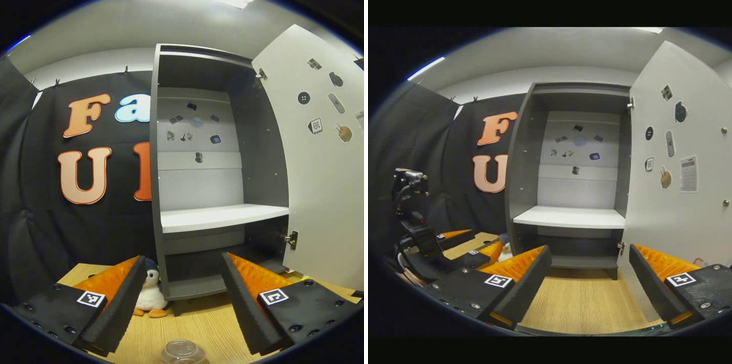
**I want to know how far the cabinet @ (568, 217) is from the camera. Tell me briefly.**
Its depth is about 560 mm.

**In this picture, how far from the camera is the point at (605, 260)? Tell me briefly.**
577 mm.

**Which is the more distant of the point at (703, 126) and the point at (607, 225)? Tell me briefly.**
The point at (607, 225), I'd say.

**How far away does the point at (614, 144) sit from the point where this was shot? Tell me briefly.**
Roughly 749 mm.

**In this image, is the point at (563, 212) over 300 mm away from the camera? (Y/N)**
Y.

